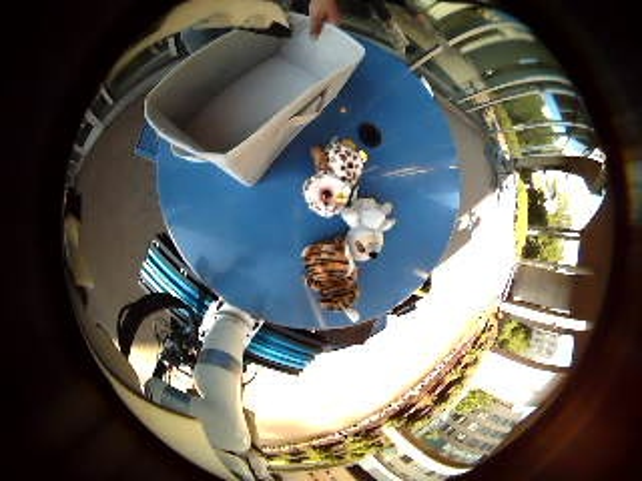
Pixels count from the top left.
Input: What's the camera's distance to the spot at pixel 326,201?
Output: 28.2 centimetres
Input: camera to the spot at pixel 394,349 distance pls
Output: 174.4 centimetres
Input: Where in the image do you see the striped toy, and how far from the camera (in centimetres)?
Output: 332,273, 28.9 centimetres
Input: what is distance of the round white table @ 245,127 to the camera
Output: can't see any round white table
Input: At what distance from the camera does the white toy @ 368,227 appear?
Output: 32.5 centimetres
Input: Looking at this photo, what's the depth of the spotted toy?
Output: 27.6 centimetres
